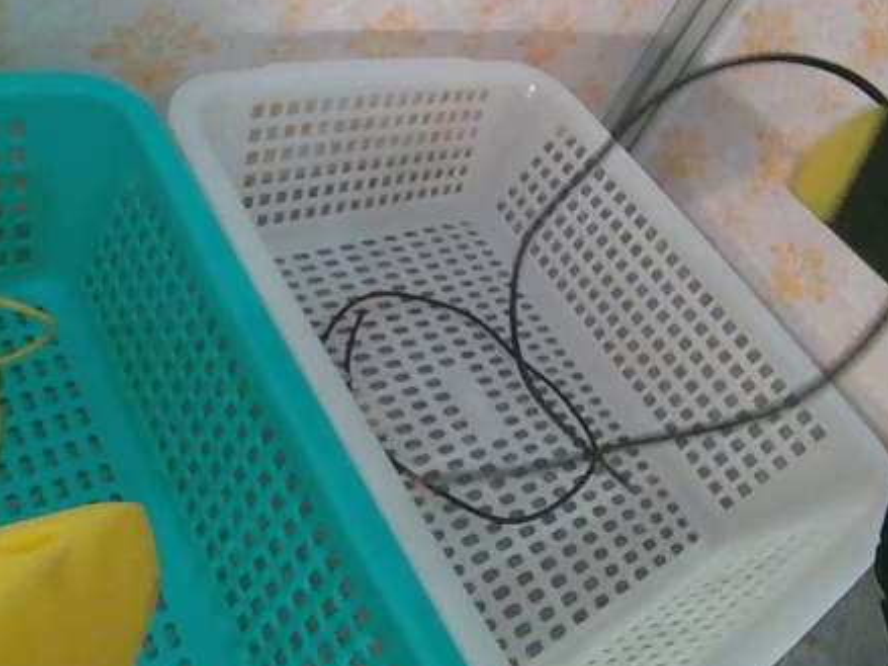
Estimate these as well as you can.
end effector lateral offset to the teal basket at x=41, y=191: 219 mm to the left
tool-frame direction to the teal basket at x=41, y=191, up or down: down
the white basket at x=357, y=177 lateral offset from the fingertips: 95 mm to the left
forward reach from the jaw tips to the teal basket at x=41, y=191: 268 mm
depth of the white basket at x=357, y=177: 484 mm
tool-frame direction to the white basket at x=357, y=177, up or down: down
